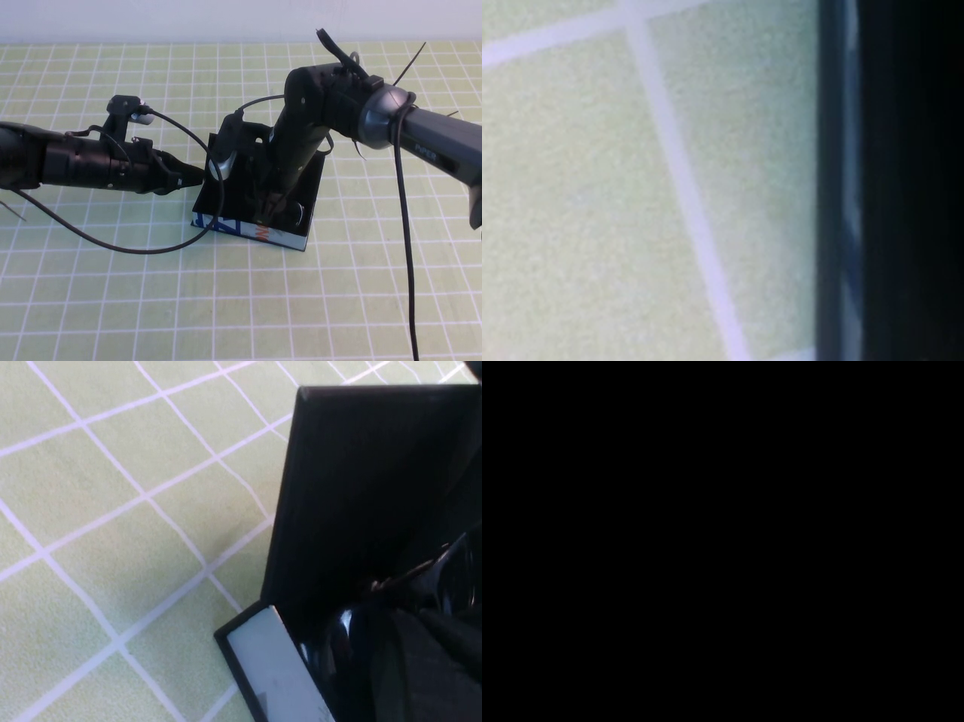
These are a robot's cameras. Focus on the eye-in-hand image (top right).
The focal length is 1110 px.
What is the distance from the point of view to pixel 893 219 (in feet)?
0.424

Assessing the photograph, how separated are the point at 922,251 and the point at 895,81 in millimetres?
20

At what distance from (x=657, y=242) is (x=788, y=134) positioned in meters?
0.021

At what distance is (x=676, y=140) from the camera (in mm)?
139

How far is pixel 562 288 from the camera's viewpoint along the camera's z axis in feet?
0.466

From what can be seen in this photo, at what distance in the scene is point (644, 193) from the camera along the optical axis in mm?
140

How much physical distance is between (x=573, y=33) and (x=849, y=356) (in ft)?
0.171

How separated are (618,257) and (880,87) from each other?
0.129 ft

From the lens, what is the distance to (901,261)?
12.9 centimetres

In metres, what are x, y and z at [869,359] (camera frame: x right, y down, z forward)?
(0.017, 0.021, 0.131)

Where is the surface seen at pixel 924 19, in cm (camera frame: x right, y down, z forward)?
(2.3, -1.9, 12.8)

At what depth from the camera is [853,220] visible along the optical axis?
0.436ft

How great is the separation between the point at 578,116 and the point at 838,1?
0.115 ft

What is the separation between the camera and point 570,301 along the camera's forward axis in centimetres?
14.2

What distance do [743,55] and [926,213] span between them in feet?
0.098

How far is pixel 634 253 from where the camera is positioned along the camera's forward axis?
0.461 ft

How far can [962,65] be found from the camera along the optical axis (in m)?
0.127

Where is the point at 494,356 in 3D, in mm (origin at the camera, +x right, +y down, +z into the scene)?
(-29, 22, 144)
